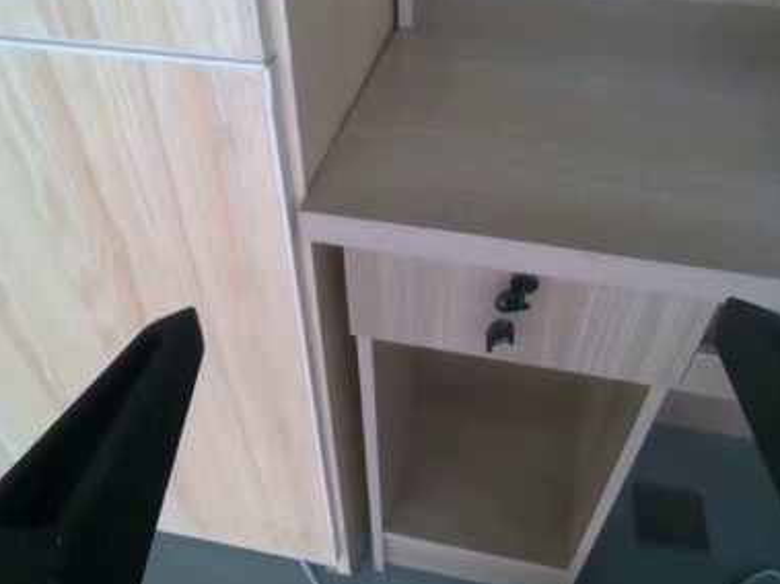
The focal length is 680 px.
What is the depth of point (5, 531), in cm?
8.0
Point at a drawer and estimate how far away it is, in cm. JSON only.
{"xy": [606, 332], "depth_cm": 55.2}
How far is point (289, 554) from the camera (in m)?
1.00
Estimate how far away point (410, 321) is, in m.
0.59
